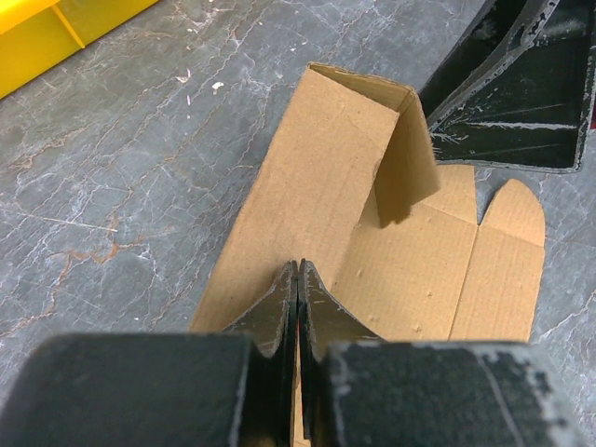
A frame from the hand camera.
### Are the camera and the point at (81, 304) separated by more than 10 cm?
yep

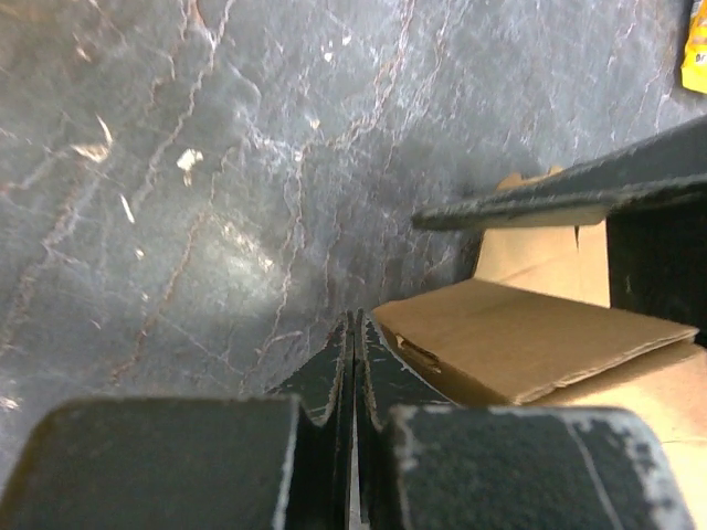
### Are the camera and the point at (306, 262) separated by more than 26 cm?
nope

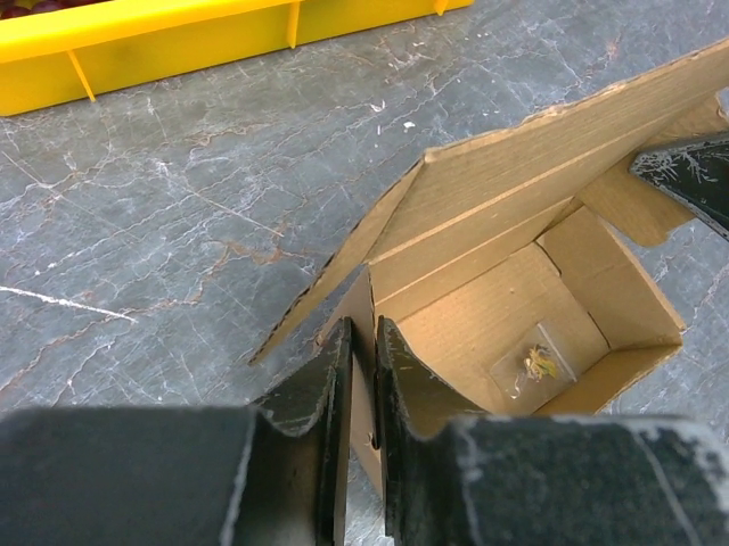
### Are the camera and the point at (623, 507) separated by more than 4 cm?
nope

